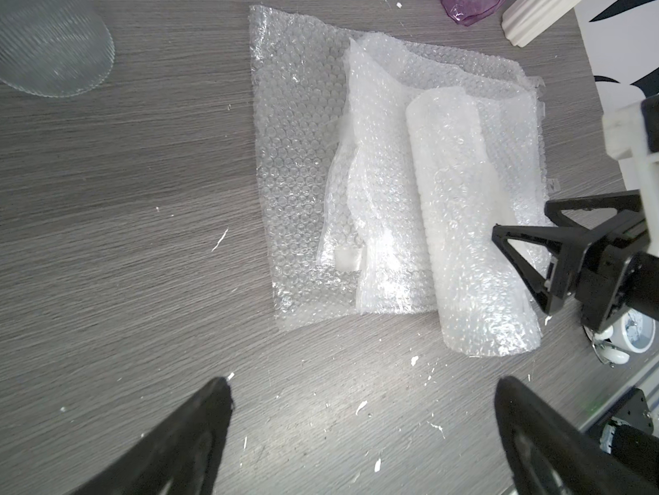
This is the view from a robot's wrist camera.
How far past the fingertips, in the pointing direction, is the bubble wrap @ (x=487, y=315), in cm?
15.1

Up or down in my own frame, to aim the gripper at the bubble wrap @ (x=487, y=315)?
down

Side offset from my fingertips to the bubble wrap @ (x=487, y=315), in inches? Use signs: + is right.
5.0

